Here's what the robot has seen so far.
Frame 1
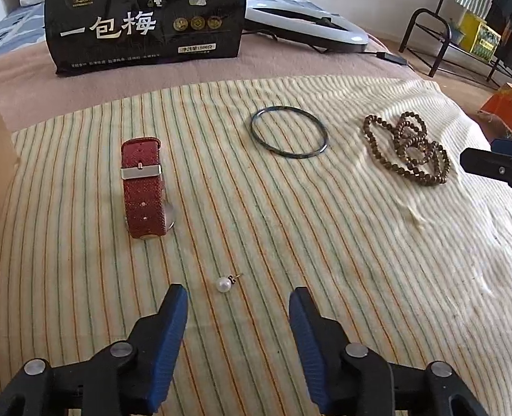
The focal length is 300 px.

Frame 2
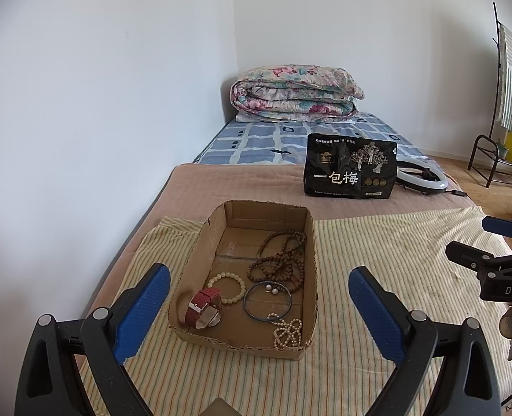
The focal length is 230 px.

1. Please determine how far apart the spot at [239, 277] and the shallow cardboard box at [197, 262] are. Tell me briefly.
Straight line: 7.2 cm.
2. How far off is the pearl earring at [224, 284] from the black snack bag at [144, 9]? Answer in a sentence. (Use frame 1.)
They're about 30.6 cm apart.
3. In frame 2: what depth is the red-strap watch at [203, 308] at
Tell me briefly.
Roughly 24.7 cm.
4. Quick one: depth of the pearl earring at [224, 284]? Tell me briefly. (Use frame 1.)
15.3 cm or so.
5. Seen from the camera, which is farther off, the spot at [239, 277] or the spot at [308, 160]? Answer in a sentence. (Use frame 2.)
The spot at [308, 160] is the farther one.
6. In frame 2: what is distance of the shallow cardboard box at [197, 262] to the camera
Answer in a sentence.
It's roughly 32.9 cm from the lens.
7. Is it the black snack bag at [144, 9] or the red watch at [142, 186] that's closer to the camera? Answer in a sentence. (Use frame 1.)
That's the red watch.
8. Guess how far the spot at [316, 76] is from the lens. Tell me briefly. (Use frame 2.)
Somewhere near 100.7 cm.
